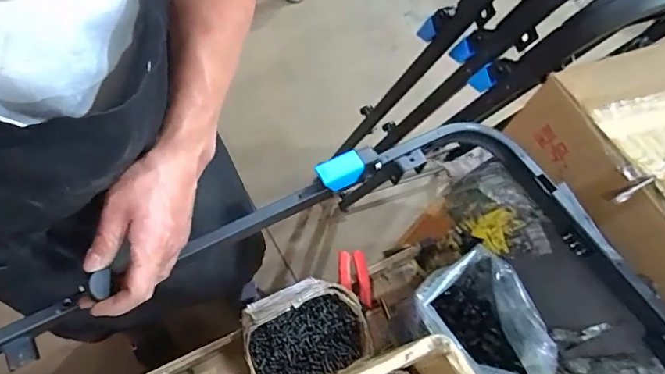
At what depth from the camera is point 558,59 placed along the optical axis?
686 millimetres

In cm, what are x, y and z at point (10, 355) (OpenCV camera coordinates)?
(-32.0, 16.8, 40.0)

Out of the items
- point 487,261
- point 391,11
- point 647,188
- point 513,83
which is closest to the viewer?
point 647,188

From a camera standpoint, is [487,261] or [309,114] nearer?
[487,261]

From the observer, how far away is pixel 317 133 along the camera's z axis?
7.083 feet

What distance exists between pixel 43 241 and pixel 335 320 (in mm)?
405

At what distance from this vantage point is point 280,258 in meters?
1.420

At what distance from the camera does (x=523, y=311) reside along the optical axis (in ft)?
1.960

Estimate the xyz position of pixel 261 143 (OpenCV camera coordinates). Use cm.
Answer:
(-36.3, -21.6, 223.1)

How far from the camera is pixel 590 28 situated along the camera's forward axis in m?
0.663

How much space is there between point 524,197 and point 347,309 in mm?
281

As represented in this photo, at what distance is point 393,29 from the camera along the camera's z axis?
206.4 cm

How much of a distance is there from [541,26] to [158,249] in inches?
24.24

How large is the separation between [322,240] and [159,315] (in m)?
0.618

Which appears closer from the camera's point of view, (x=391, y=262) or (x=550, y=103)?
(x=550, y=103)

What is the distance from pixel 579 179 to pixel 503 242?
128 mm

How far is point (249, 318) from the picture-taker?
0.617 m

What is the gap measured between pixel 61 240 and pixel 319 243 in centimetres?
106.0

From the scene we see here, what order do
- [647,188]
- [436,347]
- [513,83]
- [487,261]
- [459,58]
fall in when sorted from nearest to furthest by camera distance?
[436,347], [647,188], [487,261], [513,83], [459,58]

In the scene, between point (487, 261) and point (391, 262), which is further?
point (391, 262)

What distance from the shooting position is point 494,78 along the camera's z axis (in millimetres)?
769

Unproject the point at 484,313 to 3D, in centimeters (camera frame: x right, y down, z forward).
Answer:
(21.3, 18.4, 68.8)

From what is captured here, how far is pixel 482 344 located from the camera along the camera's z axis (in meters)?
0.635
